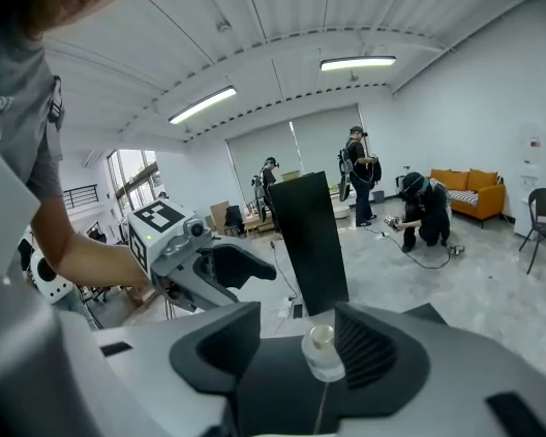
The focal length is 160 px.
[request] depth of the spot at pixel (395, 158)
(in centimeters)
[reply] 299.7 centimeters
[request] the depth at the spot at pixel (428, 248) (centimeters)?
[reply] 122.5 centimeters
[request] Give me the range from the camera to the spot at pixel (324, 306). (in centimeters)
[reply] 106.5 centimeters
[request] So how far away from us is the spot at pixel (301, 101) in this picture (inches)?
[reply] 124.8 inches
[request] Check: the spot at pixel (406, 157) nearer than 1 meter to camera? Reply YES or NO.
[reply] NO
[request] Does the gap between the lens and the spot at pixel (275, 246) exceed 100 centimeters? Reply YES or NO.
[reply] YES
